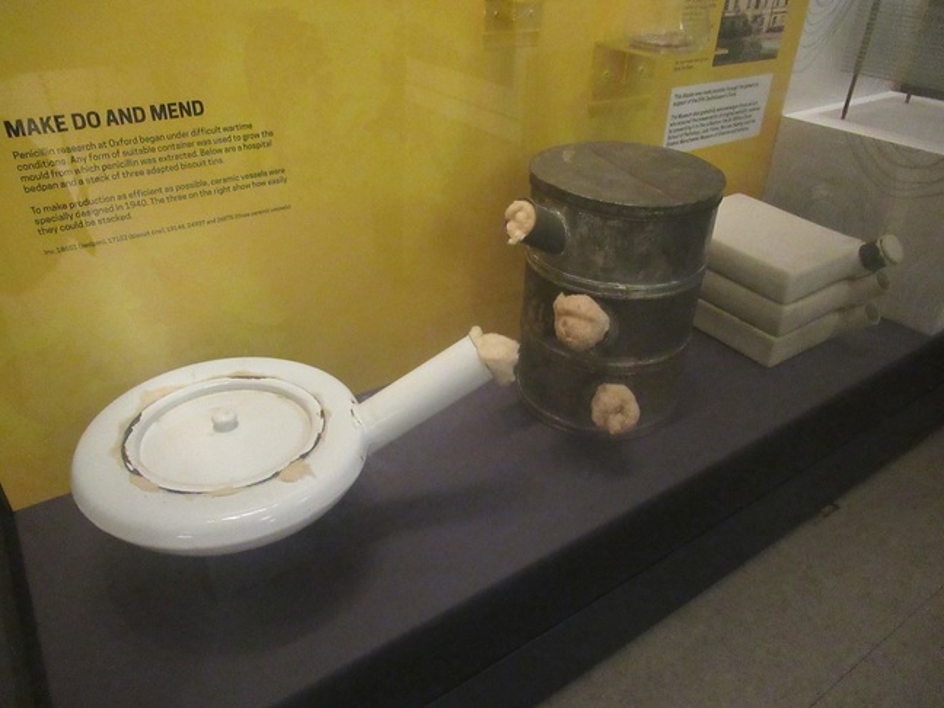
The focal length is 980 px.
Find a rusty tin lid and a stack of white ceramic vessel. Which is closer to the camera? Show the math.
Rusty tin lid: pixel (628, 179), depth ~ 107.0 cm
Stack of white ceramic vessel: pixel (787, 281), depth ~ 124.6 cm
Compare the depths: 107.0 < 124.6
Closer: rusty tin lid
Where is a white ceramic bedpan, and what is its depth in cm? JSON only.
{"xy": [255, 446], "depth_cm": 93.2}
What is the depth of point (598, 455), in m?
1.149
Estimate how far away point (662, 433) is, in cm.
118.9
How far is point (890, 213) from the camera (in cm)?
143.0
